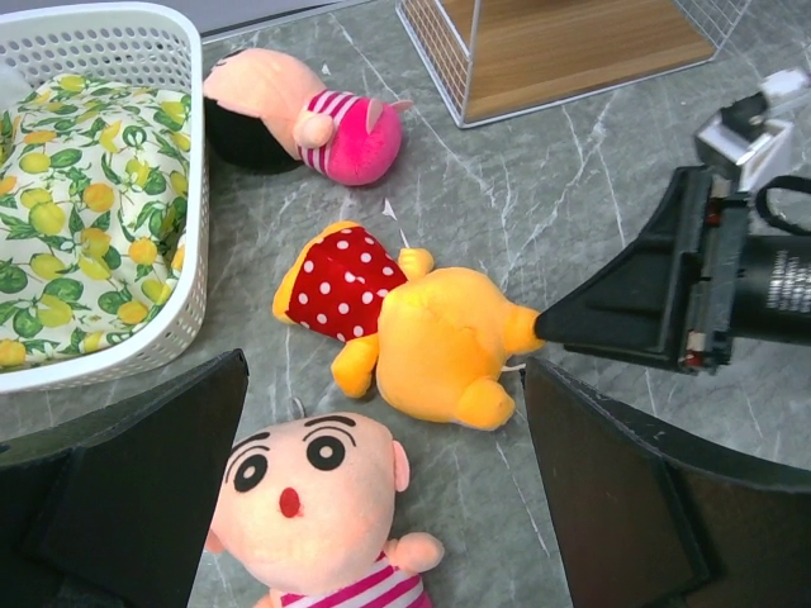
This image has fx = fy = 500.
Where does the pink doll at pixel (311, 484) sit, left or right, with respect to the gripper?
left
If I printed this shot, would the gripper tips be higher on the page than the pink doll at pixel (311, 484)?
yes
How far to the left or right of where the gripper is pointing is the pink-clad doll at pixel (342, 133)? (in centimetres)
4.9cm to the left
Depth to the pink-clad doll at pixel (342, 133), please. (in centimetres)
41.0cm
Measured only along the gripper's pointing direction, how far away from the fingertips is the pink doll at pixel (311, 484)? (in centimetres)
1.6cm
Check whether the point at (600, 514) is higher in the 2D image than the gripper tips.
no
